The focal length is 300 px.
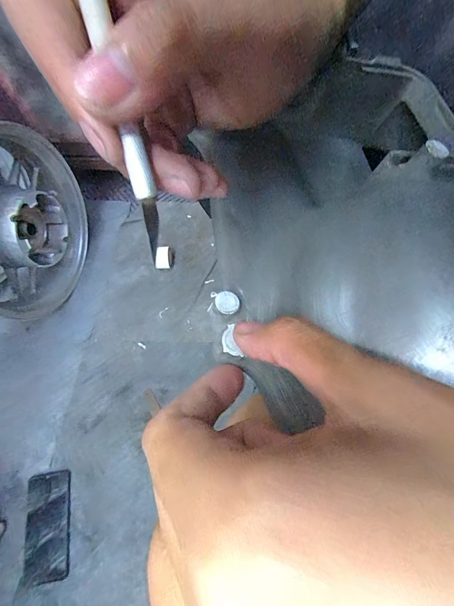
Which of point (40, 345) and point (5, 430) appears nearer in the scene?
point (5, 430)

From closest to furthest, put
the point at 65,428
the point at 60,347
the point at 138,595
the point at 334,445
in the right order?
the point at 334,445
the point at 138,595
the point at 65,428
the point at 60,347

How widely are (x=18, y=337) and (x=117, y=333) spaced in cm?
22.5

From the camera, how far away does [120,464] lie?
0.572 m

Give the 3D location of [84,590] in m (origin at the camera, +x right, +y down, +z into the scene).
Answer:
(-0.241, 0.487, 0.504)

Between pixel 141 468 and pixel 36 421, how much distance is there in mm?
241

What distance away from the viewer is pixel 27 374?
0.646m

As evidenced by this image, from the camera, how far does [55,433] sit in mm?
597

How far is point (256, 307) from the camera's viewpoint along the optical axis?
0.140 metres

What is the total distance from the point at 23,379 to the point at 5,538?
28.2 centimetres

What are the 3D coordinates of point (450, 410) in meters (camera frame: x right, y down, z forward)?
(0.050, 0.024, 0.066)

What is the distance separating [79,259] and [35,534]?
55.7 centimetres

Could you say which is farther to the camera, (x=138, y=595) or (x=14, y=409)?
(x=14, y=409)

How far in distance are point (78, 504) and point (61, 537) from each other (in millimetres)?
56

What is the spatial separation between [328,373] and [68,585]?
0.695 metres

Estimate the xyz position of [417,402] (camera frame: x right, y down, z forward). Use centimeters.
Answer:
(4.4, 2.3, 6.9)

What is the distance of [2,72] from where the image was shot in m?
0.580

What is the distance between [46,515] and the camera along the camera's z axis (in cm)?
54.3

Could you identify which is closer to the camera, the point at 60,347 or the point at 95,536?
the point at 95,536

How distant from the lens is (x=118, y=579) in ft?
1.654

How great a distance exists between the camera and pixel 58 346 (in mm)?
668

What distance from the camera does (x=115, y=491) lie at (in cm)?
55.0

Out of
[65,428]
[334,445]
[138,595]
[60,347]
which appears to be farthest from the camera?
[60,347]
